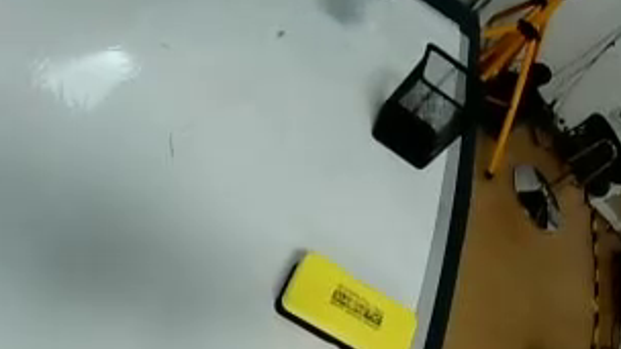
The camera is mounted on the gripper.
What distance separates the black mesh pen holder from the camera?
Close to 380 mm.
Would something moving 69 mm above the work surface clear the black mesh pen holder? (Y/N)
N
